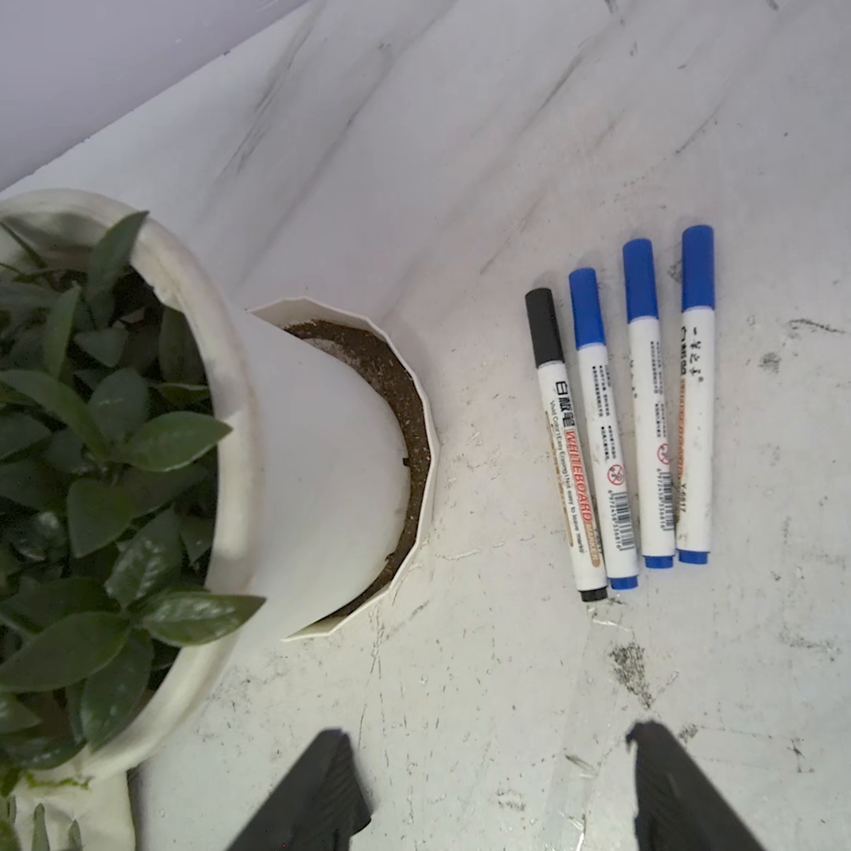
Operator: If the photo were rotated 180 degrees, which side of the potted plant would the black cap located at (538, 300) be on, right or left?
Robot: left
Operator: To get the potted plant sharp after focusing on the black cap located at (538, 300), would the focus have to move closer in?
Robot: yes
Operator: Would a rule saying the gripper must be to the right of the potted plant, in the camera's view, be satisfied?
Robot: yes
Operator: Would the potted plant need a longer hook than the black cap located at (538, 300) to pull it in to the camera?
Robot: no
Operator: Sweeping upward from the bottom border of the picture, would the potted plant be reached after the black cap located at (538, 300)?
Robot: no
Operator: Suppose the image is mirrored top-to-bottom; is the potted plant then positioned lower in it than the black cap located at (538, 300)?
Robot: no
